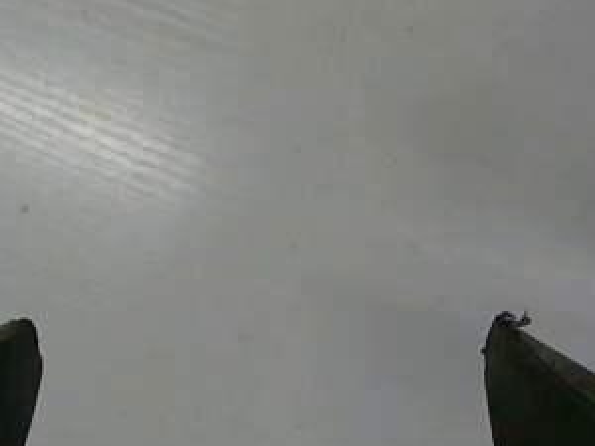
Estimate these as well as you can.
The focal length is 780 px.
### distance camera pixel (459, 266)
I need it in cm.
~27.6 centimeters

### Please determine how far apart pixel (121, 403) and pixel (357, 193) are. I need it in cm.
~13.1 centimeters

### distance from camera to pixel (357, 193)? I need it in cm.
~27.6 centimeters

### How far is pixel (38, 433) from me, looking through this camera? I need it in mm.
~322 millimeters

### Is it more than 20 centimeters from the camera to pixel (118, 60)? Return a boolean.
true

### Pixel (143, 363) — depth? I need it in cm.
~30.9 centimeters

